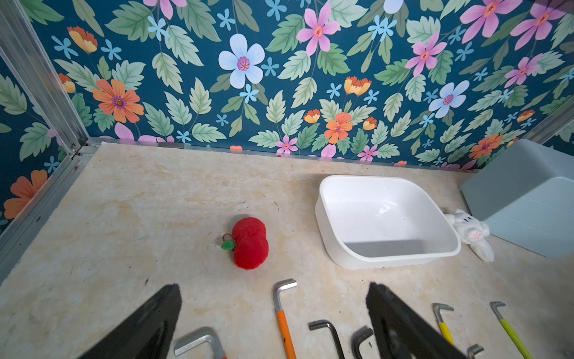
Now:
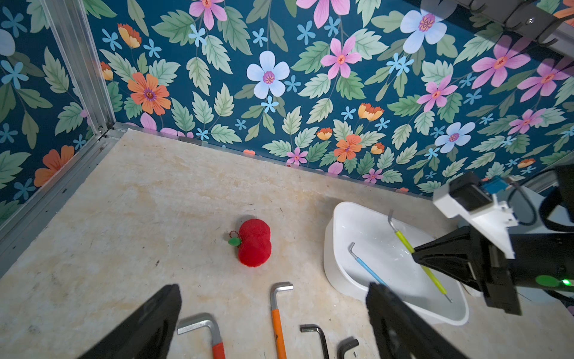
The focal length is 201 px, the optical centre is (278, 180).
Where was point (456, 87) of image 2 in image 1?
[445, 44]
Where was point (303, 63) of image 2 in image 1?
[278, 42]
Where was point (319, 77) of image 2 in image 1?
[298, 55]
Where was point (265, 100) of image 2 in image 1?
[244, 89]
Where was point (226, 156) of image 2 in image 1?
[211, 155]
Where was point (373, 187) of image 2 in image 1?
[370, 165]
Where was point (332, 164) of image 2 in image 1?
[324, 148]
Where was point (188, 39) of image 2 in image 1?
[148, 34]
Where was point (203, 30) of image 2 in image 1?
[162, 20]
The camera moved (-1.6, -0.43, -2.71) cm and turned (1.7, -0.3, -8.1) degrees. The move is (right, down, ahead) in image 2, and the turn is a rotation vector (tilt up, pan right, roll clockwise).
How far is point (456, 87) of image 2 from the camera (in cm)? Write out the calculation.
Match in image 1: (445, 44)
Lens distortion: small, but non-square pixels can throw off triangulation
Estimated depth: about 42.7 cm
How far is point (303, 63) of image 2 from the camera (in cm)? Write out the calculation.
Match in image 1: (278, 42)
Lens distortion: small, but non-square pixels can throw off triangulation
Estimated depth: about 40.2 cm
